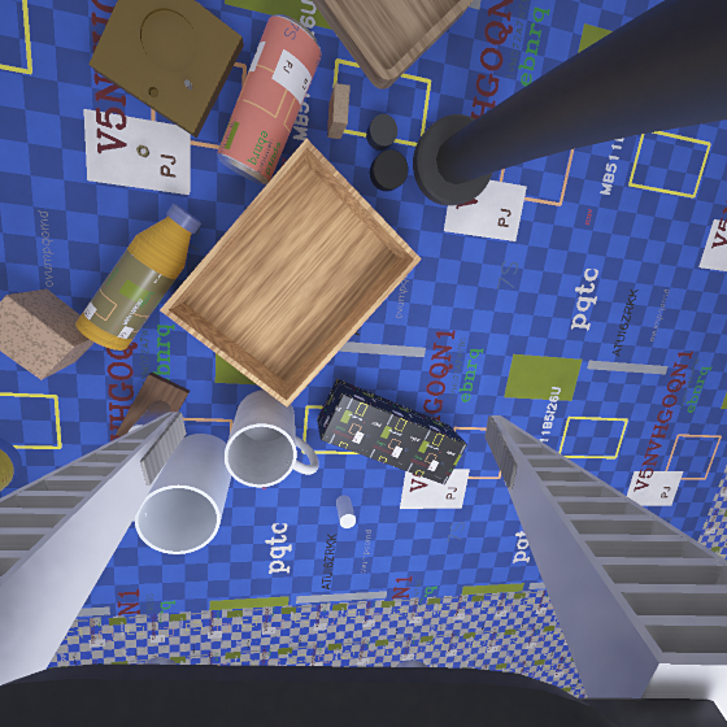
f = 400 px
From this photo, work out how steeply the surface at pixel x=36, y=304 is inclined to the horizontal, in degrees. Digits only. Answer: 90
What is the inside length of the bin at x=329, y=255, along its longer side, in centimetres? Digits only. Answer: 20
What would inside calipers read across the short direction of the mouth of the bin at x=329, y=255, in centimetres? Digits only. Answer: 14
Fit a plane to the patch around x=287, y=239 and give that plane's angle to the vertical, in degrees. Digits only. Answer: 90
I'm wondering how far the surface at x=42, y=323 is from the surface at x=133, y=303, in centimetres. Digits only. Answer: 8
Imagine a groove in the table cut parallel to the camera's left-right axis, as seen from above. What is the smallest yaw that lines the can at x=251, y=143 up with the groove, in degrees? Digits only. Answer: 64
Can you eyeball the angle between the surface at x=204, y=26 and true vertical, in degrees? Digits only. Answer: 90
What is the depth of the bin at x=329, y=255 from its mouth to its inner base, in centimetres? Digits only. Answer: 6
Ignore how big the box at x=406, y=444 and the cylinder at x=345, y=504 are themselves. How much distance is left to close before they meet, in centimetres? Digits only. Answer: 9
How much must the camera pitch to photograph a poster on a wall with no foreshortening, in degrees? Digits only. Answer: 71
